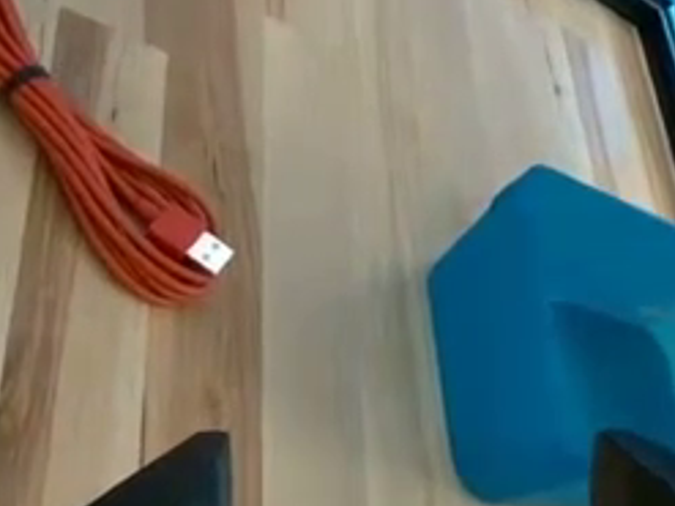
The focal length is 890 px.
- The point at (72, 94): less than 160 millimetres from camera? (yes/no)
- No.
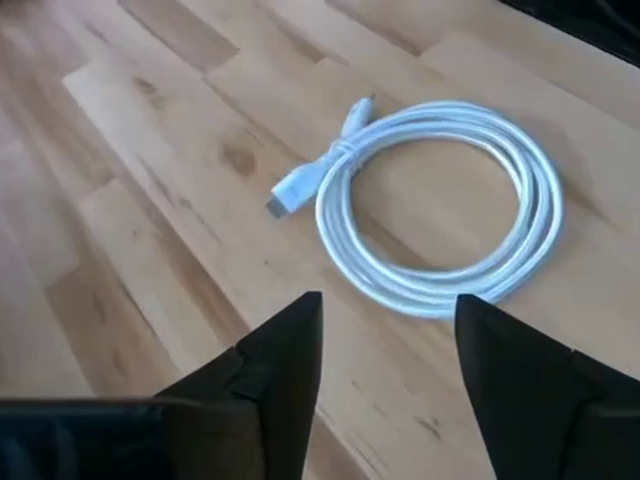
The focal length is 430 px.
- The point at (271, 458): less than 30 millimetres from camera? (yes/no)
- No.
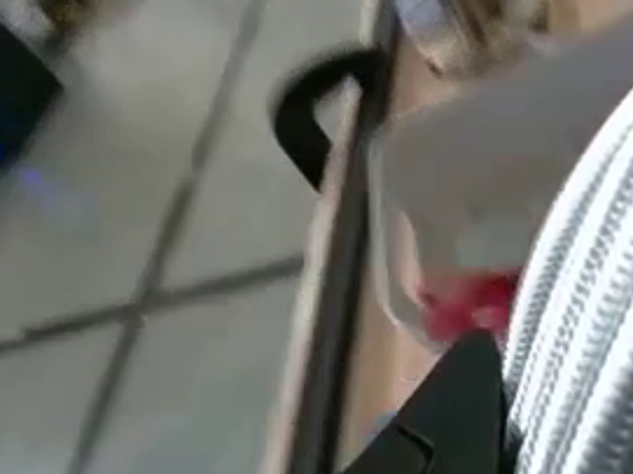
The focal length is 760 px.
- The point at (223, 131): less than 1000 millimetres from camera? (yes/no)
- No.
